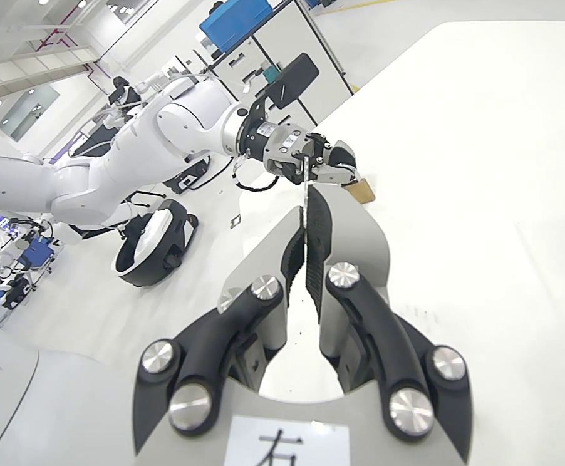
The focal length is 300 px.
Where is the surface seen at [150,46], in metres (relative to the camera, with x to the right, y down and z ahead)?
(-2.389, -3.386, 5.121)

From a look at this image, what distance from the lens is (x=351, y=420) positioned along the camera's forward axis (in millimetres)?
57

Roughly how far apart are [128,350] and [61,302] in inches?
89.34

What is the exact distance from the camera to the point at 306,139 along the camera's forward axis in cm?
40.1

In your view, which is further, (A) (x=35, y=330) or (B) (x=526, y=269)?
(A) (x=35, y=330)

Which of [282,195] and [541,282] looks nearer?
[541,282]

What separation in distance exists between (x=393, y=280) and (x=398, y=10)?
4.077 meters

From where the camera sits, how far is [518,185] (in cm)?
26.9

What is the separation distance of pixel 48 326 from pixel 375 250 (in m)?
4.517

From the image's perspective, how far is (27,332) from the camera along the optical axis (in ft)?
12.305

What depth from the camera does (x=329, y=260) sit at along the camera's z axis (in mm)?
99

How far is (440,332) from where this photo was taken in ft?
0.794

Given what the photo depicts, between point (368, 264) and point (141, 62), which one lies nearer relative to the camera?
point (368, 264)

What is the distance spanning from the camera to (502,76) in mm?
370

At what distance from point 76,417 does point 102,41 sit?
6.768 m

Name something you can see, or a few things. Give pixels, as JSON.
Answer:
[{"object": "key", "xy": [307, 181]}]

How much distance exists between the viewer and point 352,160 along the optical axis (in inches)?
15.75

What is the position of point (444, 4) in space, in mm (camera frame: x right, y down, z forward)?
(1505, -2098, 2485)
